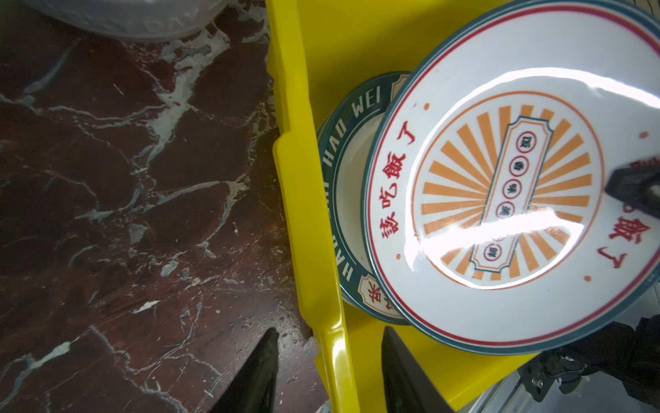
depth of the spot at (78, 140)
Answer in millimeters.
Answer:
~154 mm
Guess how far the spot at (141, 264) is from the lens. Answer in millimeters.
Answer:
~166 mm
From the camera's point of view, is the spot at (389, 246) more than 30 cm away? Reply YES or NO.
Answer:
NO
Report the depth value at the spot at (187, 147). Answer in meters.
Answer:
~0.177 m
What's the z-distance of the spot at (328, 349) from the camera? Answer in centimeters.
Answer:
~11.4 cm
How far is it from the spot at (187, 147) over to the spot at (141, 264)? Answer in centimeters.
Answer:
~8.6 cm
